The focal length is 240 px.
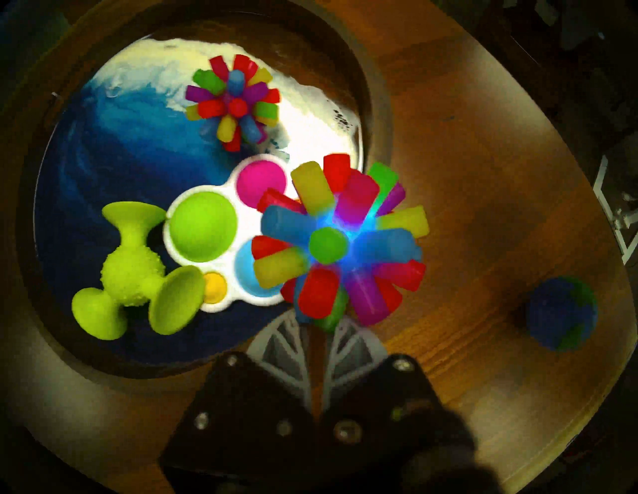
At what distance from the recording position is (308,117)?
8.57 inches

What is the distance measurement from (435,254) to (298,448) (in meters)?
0.199

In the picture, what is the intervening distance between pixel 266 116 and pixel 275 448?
0.653 ft

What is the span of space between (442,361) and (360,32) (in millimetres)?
361

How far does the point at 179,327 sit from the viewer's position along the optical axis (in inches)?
6.48

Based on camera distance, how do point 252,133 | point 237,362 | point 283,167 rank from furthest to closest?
point 283,167
point 252,133
point 237,362

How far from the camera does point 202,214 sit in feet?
0.608

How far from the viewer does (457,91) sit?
234mm

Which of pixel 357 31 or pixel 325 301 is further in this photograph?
pixel 357 31

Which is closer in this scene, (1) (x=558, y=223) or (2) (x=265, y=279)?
(2) (x=265, y=279)

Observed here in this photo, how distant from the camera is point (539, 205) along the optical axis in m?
0.215

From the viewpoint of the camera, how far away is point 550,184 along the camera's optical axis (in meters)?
0.218

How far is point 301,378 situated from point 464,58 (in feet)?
1.197

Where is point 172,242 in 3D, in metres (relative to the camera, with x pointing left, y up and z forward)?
(0.122, 0.005, 0.193)

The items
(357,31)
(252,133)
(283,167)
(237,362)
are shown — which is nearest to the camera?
(237,362)

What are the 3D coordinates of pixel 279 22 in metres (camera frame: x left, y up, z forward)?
(0.044, 0.256, 0.234)

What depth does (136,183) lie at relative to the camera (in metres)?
0.213

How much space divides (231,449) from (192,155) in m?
0.234

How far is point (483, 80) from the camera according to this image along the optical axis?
0.237m

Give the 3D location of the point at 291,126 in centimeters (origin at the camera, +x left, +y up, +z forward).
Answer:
(2.5, 11.3, 21.7)

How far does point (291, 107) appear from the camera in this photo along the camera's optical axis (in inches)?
8.63

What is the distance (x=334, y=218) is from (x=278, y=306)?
12.2cm

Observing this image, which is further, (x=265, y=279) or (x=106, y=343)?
(x=106, y=343)
